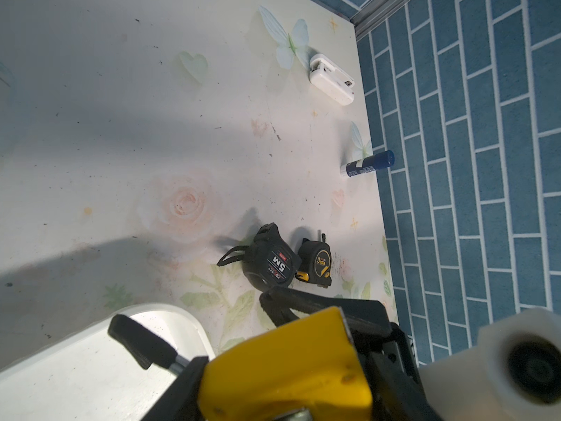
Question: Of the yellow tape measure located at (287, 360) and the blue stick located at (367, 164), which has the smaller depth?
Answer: Going with the yellow tape measure.

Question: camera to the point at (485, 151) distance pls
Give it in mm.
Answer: Roughly 436 mm from the viewpoint.

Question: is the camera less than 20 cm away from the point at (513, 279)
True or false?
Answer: False.

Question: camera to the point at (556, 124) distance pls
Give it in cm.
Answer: Its depth is about 37.1 cm.

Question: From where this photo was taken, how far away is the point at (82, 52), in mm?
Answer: Estimated at 229 mm.

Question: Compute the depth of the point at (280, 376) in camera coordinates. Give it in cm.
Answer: Close to 6.9 cm.

